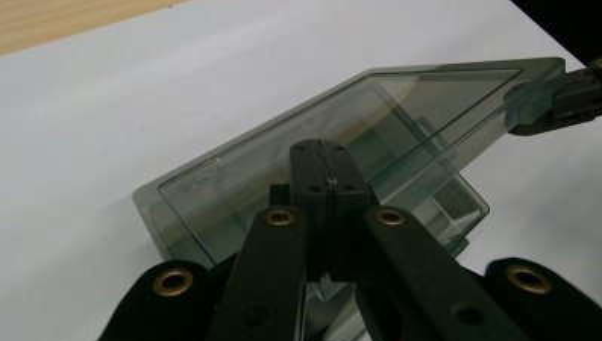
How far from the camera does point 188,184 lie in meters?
0.20

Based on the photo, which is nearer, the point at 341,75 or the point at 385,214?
the point at 385,214

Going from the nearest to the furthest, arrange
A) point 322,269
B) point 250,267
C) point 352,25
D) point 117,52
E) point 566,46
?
point 250,267, point 322,269, point 117,52, point 352,25, point 566,46

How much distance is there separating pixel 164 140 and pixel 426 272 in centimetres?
23.4

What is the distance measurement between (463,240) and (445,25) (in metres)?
0.27

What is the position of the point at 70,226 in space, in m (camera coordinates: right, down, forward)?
(-0.151, 0.037, 0.212)

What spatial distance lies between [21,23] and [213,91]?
0.19 meters

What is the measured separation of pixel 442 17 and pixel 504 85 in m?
0.25

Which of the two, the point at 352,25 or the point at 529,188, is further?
the point at 352,25

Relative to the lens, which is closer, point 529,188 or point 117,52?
point 117,52

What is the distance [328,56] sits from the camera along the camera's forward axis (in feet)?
1.05

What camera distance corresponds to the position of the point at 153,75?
0.27 meters

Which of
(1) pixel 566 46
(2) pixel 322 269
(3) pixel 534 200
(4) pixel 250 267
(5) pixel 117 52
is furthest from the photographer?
(1) pixel 566 46

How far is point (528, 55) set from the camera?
0.39 m

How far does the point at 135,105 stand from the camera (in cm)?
25.7

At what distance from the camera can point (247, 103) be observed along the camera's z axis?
0.916 feet

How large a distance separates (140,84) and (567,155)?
1.355 ft

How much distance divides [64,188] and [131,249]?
6.4 centimetres

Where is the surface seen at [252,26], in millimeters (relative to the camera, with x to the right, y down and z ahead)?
(-47, -139, 316)

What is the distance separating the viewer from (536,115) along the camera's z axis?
172mm

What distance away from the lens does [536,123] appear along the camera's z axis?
0.17m

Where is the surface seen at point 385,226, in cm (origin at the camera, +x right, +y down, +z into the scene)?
(1.9, 1.2, 7.3)

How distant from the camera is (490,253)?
0.27m
